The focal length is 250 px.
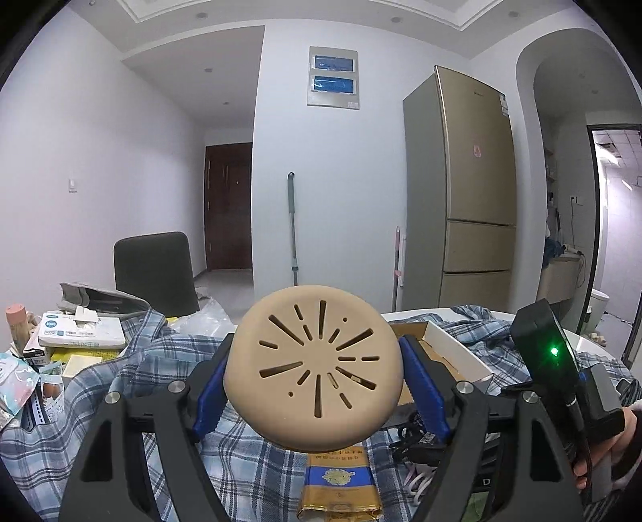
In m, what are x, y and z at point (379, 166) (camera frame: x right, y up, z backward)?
(0.365, 0.647, -1.401)

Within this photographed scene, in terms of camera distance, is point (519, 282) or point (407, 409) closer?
point (407, 409)

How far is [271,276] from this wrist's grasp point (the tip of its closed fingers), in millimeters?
1367

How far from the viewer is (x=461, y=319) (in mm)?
522

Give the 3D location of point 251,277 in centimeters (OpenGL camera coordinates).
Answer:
(-107.1, -9.5, -371.3)

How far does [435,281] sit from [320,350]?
1.21 metres

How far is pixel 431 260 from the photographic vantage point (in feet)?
3.93

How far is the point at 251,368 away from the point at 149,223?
2755mm

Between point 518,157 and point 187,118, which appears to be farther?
point 187,118

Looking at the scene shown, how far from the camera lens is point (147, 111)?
1640 millimetres

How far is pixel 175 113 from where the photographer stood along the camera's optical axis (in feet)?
7.43

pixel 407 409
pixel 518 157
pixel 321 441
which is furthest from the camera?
pixel 518 157

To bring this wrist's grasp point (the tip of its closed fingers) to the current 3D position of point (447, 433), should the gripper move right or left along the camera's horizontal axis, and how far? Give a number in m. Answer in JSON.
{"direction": "right", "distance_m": 0.041}

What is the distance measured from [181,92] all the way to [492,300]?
11.524 feet

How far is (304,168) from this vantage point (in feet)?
4.46

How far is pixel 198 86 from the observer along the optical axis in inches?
75.97

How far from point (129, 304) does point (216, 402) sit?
0.48 meters

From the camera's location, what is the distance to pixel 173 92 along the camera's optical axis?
190.8cm

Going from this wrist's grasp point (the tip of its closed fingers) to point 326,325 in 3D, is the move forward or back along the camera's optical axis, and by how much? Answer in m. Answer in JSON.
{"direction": "back", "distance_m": 0.026}

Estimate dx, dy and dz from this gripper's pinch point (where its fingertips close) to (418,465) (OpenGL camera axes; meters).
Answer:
(0.091, -0.146, -0.031)

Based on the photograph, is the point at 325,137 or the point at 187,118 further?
the point at 187,118

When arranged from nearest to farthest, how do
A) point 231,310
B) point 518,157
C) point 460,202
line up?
point 460,202
point 518,157
point 231,310

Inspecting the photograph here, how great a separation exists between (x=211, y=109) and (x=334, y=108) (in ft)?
7.98

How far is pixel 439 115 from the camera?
0.93 m

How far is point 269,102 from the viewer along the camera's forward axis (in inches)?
48.59

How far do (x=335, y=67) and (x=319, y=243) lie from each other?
1.20 metres

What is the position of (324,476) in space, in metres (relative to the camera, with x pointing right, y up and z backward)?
(0.003, -0.161, -0.144)
